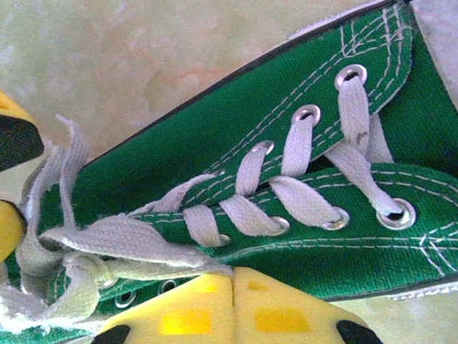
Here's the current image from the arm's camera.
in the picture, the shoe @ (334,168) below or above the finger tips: above
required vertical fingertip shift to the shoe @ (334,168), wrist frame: 31 millimetres up
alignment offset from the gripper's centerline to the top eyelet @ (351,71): 34 millimetres to the right; 53 millimetres up
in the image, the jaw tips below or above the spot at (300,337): above
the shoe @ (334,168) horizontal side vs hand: right
